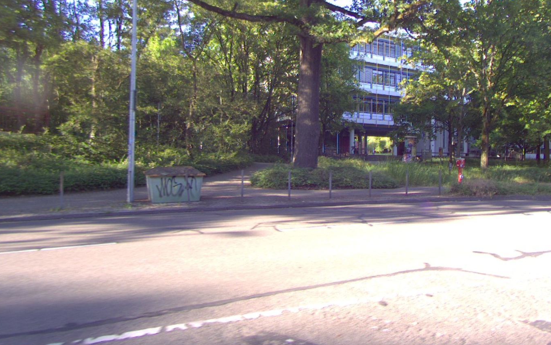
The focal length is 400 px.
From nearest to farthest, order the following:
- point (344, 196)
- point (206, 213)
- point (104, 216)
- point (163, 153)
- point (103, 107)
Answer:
point (104, 216) < point (206, 213) < point (344, 196) < point (103, 107) < point (163, 153)

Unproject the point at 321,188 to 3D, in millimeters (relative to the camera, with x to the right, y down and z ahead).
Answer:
(1743, 563, 14953)

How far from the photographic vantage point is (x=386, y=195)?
44.0 feet

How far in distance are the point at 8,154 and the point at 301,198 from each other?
10.8m

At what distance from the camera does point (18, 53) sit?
72.0 feet

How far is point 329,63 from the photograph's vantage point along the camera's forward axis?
30.0 meters

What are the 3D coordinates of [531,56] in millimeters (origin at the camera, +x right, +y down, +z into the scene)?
(12804, -5568, 19208)

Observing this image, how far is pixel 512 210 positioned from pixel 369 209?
145 inches

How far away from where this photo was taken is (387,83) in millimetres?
59174

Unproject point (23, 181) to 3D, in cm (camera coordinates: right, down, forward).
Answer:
(-772, 26, 1268)

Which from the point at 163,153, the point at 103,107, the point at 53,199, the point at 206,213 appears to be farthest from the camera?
the point at 163,153

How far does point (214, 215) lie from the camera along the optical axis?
9.38 m

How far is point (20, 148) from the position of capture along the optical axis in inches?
612

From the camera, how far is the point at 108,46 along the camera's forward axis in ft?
52.9

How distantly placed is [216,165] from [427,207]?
1061 centimetres

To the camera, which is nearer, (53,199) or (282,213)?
(282,213)

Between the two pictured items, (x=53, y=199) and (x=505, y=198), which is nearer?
(x=53, y=199)

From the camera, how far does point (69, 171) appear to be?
44.7 ft

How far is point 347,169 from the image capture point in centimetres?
1648

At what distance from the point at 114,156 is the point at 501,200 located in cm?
1456

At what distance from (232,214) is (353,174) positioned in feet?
27.1

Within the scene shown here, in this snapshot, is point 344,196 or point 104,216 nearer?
point 104,216

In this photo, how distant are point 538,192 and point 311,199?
980 centimetres
